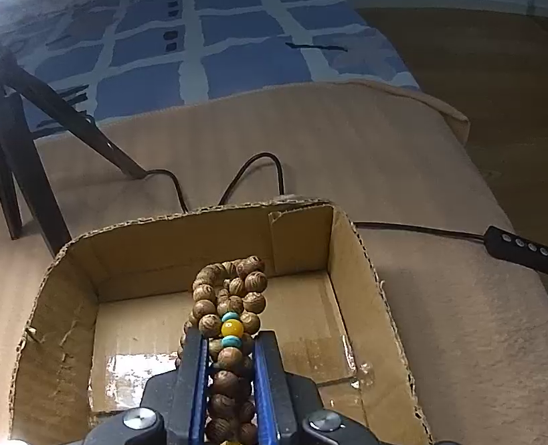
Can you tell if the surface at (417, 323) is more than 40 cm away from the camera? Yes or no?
No
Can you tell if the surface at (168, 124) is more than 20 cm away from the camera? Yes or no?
Yes
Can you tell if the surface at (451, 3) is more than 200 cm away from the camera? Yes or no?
No
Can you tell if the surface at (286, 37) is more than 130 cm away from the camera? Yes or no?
No
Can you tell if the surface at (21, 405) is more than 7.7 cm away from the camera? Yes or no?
Yes
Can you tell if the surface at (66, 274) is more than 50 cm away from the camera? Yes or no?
No
